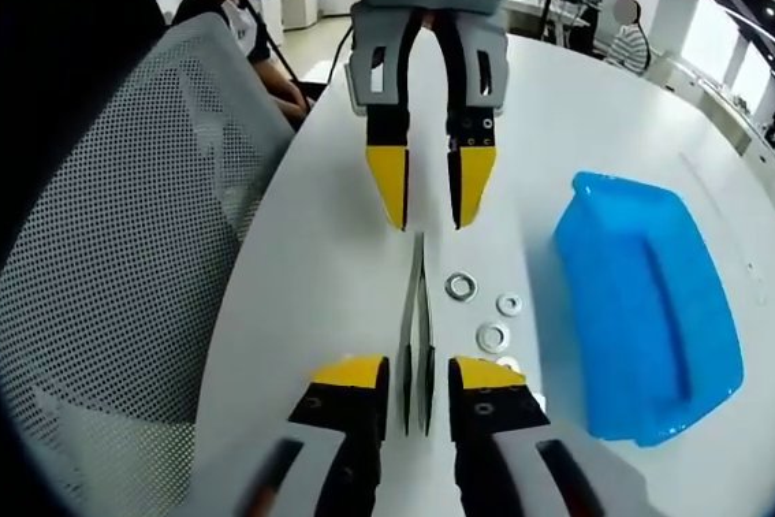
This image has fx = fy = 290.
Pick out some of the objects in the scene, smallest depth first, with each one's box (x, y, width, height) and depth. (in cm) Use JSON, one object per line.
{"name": "metal washer", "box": [476, 323, 34, 31], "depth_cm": 15.2}
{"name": "metal washer", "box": [496, 293, 26, 24], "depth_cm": 16.6}
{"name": "metal tweezers", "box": [399, 233, 36, 202], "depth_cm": 16.7}

